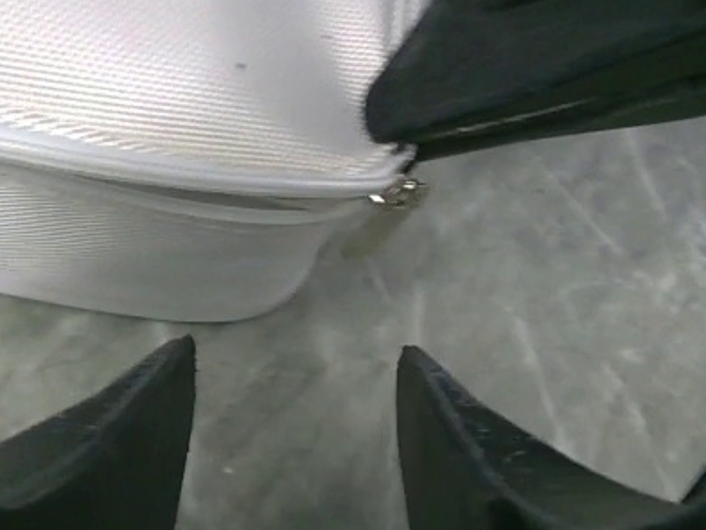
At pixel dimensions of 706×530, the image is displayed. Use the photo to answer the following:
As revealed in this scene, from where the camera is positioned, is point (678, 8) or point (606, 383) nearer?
point (678, 8)

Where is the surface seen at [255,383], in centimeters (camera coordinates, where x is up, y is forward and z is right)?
(-3.7, 21.7, -3.0)

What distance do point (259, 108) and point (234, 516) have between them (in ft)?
0.400

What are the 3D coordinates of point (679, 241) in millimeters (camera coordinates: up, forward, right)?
(10, 302, 138)

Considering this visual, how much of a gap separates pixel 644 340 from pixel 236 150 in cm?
20.3

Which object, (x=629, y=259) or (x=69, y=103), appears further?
(x=629, y=259)

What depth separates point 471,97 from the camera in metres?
0.146

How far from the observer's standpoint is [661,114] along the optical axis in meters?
0.154

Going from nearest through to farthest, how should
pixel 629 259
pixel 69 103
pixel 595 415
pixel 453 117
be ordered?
1. pixel 69 103
2. pixel 453 117
3. pixel 595 415
4. pixel 629 259

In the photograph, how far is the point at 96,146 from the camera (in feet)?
0.407

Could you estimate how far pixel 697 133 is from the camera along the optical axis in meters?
0.333

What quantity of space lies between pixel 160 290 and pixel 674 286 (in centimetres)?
21.0

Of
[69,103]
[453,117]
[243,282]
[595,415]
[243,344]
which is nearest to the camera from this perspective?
[69,103]

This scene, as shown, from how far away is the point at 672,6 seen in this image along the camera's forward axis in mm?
130

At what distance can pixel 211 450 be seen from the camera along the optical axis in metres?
0.204

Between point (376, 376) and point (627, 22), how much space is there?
13.5cm

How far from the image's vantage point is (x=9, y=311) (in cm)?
19.9

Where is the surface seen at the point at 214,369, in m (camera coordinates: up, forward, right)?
(-0.032, 0.214, -0.042)

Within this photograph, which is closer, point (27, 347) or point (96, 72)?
point (96, 72)

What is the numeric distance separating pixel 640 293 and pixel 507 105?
0.170 m

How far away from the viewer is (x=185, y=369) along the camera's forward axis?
143mm

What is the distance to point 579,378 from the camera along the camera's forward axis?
25.9cm

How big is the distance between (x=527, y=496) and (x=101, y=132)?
0.309 feet
